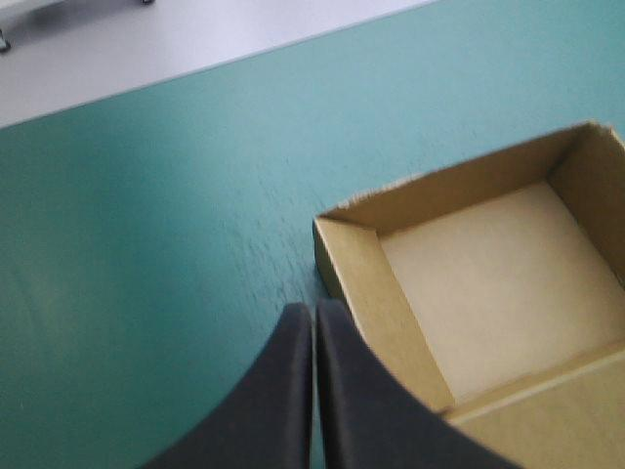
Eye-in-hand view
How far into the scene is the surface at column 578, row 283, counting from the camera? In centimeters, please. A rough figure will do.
48 centimeters.
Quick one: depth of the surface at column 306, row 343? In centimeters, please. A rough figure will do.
9 centimeters.
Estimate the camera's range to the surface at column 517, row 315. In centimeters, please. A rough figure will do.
47 centimeters.
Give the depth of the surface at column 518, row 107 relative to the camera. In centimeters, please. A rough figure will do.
60 centimeters.
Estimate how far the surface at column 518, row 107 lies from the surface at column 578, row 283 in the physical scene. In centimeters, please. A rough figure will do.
23 centimeters.
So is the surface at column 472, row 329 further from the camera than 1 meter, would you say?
No.
